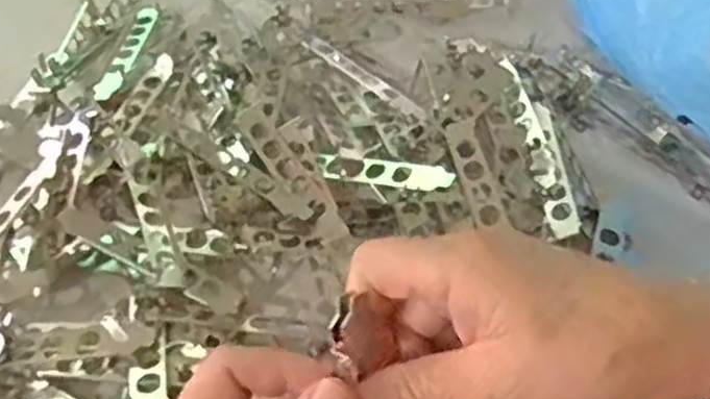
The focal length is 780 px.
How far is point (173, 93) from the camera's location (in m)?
0.558

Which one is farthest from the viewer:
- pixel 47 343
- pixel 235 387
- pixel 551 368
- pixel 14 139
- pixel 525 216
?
pixel 14 139

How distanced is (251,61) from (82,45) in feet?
0.456

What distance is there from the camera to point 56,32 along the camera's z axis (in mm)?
618

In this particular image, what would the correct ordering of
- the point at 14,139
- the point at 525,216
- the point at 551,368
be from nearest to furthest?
the point at 551,368
the point at 525,216
the point at 14,139

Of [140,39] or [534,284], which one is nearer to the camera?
[534,284]

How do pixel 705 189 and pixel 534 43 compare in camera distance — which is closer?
pixel 705 189

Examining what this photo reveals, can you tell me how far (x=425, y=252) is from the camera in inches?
11.73

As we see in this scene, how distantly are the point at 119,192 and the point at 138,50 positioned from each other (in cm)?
13.4

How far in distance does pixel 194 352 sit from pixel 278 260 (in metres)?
0.078

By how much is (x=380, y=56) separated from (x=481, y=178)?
0.537ft

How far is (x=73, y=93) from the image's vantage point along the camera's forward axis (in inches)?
21.30

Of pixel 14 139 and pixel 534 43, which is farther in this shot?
pixel 534 43

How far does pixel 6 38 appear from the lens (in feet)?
2.033

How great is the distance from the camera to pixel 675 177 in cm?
51.0

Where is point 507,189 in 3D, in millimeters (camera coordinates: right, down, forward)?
(95, -7, 484)

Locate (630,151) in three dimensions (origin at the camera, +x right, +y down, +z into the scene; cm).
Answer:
(18.7, -3.3, 52.2)

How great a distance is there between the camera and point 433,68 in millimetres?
571

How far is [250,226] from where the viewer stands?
47.3cm

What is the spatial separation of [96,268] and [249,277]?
9.5 cm

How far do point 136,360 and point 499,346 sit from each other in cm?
21.7

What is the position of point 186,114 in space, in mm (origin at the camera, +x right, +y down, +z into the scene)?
(-115, -58, 530)

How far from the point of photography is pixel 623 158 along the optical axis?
52.5 centimetres
